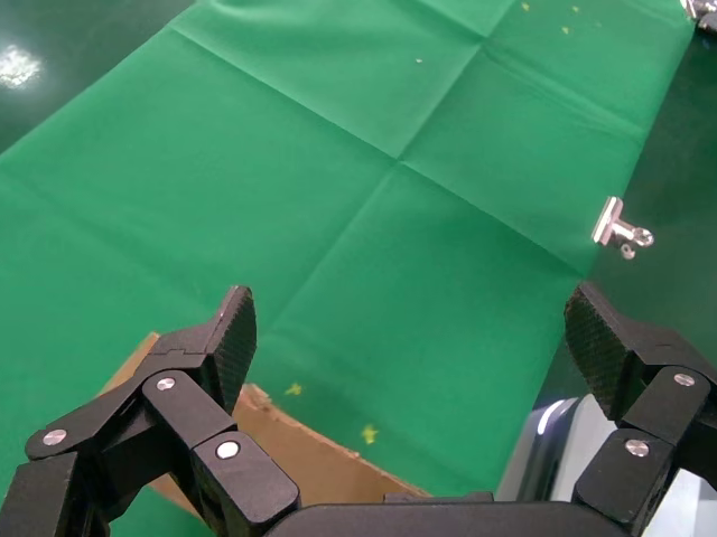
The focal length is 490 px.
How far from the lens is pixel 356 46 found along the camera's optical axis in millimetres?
644

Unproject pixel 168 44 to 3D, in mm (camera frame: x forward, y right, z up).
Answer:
(576, -220, 261)

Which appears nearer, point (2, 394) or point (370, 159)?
point (2, 394)

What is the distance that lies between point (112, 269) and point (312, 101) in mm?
296

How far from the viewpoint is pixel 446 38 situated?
0.686 m

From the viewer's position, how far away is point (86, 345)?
1.420 feet

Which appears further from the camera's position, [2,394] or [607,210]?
[607,210]

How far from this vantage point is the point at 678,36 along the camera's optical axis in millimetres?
799

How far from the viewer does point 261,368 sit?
0.457 m

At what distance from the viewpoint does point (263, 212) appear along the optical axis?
520 millimetres

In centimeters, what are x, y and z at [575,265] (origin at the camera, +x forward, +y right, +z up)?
(58.2, 26.4, 0.3)

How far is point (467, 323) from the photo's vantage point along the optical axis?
0.524 m

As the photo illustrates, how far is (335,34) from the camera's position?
64.3 centimetres

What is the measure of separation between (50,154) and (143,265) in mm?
151

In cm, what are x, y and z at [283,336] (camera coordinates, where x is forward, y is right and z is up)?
(47.3, -7.1, -6.6)

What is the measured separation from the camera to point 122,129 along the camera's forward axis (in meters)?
0.521

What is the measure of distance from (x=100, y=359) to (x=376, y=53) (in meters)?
0.492

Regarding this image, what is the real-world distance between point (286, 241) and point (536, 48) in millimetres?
501

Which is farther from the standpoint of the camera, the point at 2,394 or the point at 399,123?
the point at 399,123

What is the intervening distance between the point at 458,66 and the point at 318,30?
0.196 metres

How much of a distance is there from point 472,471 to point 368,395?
12.5 centimetres
